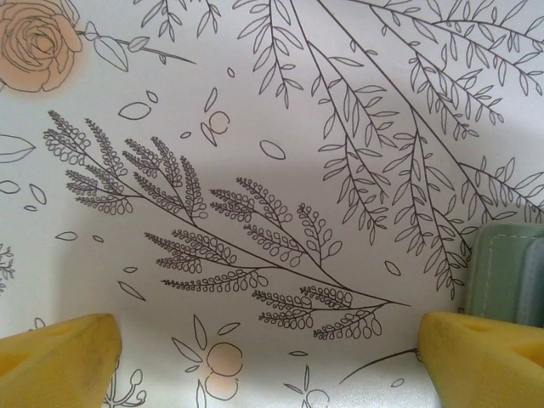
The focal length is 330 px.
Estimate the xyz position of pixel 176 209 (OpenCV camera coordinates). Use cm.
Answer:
(-2.8, 0.1, 9.3)

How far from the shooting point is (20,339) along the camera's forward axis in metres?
0.075

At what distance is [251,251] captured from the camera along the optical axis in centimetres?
9.3

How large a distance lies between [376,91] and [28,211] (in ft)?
0.339

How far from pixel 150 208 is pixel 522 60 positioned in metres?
0.110

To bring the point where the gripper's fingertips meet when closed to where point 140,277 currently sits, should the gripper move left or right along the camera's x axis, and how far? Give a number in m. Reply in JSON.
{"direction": "left", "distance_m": 0.040}

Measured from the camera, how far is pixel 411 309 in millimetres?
94

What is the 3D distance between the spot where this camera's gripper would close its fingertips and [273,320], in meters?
0.003

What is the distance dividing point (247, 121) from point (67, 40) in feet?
0.179

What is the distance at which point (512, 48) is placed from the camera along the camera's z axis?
9.0 cm

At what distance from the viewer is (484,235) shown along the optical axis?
90mm

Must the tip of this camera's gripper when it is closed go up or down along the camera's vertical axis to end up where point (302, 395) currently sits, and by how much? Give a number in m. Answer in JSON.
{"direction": "down", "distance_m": 0.021}

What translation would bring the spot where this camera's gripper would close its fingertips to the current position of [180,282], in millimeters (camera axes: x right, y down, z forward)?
(-29, -12, 0)

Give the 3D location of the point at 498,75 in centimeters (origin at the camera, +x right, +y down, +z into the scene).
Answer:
(6.2, -3.6, 9.0)

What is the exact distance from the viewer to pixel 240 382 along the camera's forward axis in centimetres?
9.6

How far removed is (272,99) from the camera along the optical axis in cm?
9.1

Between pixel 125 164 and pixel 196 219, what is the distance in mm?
25

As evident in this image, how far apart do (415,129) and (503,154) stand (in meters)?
0.026

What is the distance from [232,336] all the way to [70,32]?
0.096 metres

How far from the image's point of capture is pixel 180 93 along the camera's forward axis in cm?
9.1

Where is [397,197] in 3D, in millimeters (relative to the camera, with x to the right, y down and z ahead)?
(34, -2, 92)

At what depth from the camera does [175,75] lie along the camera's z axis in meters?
0.091
